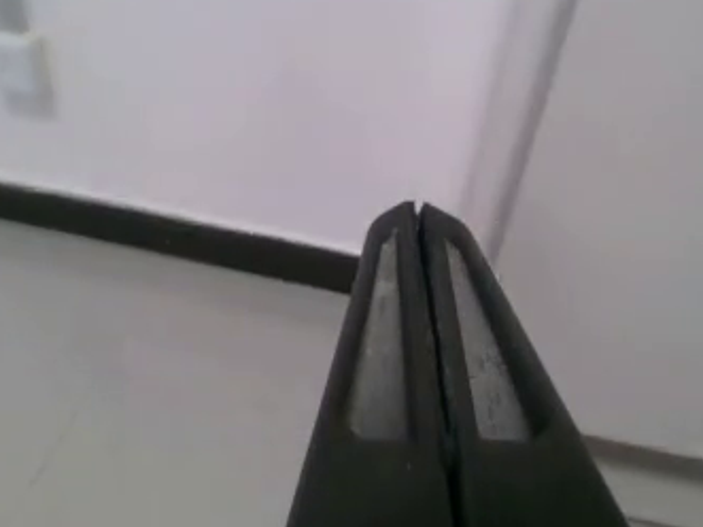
The distance between the camera and the point at x=113, y=430 comes out to 22 inches.
The distance between the camera and the point at x=255, y=347 comes out to 25 inches.
The point at x=238, y=383 appears at a camera distance of 24 inches.
In camera coordinates, the point at x=234, y=230 has a depth of 26 inches.
The camera sees the point at x=158, y=22 at a depth of 21 inches.
For the point at x=283, y=428 versus the point at x=616, y=319, closer to the camera is the point at x=616, y=319.
Measured in 3D, the distance from the point at x=234, y=230 to the point at x=255, y=347 is 5 inches.
